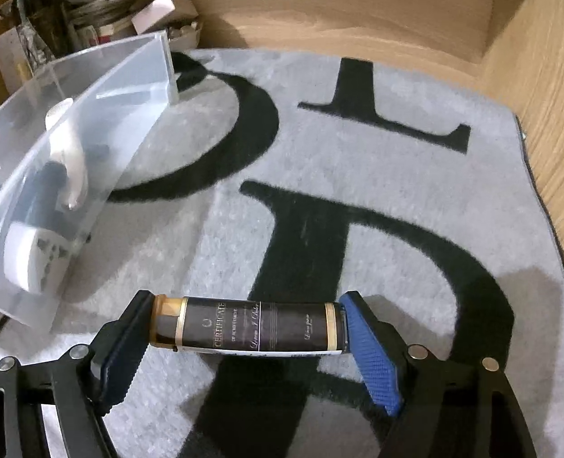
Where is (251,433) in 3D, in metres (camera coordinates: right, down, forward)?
(-0.009, 0.084, 0.092)

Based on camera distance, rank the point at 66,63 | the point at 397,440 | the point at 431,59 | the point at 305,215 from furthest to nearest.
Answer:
the point at 431,59 → the point at 66,63 → the point at 305,215 → the point at 397,440

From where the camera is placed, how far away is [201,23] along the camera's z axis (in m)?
0.315

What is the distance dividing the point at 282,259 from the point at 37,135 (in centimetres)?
29.6

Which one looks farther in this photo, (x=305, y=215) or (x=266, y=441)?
(x=305, y=215)

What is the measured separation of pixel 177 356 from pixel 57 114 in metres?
0.239

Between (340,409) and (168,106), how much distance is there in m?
0.280

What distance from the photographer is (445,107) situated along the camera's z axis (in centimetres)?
24.3

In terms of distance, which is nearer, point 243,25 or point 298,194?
point 298,194

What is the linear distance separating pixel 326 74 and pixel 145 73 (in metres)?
0.192

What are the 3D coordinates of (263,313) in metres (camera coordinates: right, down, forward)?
(-0.007, 0.033, 0.105)

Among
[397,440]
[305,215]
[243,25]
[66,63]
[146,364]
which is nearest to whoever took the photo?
[397,440]

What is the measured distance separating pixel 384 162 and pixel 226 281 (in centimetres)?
14.1

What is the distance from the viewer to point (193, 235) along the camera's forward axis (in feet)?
0.500

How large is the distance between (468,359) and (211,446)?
127 mm

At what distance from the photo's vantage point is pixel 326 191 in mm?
174

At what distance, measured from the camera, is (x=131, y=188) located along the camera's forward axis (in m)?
0.175

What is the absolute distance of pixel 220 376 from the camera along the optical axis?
0.107m

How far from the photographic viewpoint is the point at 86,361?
0.059 metres

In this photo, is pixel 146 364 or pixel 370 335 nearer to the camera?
pixel 370 335

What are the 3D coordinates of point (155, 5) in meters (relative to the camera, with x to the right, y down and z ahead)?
(-0.159, -0.307, 0.257)

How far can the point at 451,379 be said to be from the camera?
0.062 metres

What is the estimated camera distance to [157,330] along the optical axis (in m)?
0.094
